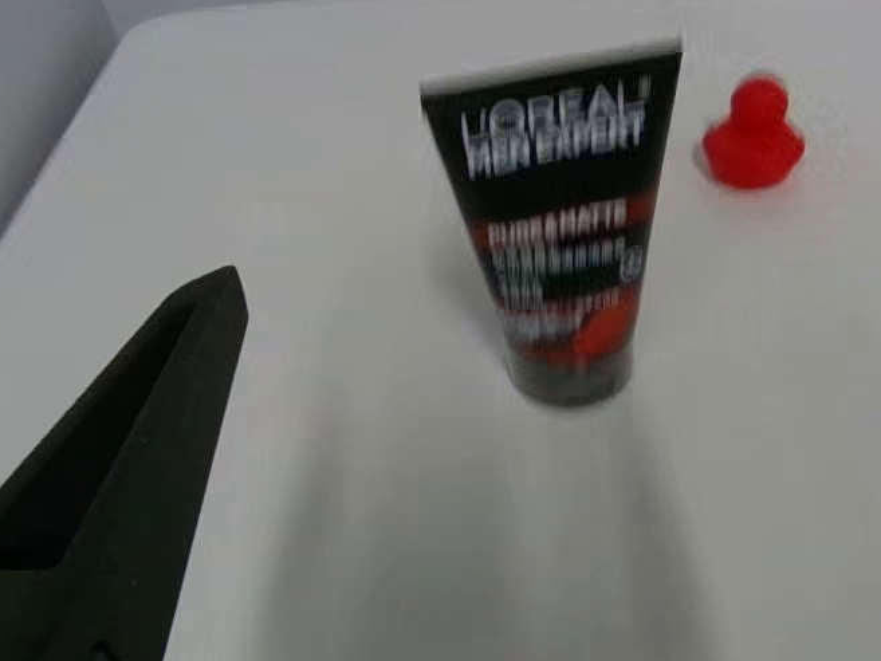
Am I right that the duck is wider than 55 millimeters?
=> no
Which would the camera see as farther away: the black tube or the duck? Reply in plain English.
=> The duck lies farther out.
